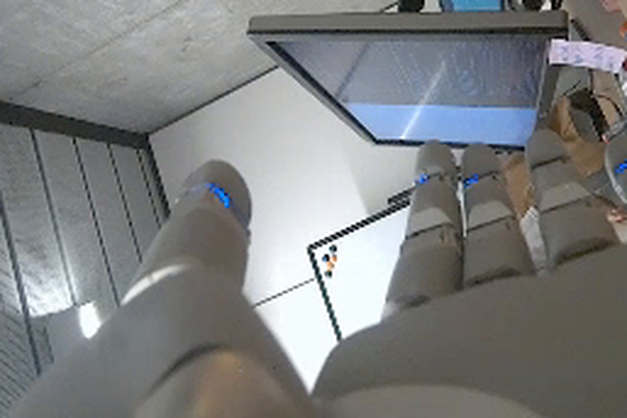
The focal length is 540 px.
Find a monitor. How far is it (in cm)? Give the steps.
Location: (425, 77)
Edge pixels: (296, 79), (552, 79)
Span in the image = 552 − 296 = 256 px
Physical span ≈ 35.8 cm
Depth = focal length × physical span ÷ span in the image = 540 × 35.8 ÷ 256 = 75.5 cm
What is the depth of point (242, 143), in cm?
248.7
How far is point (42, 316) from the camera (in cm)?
166.0
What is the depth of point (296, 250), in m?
2.367
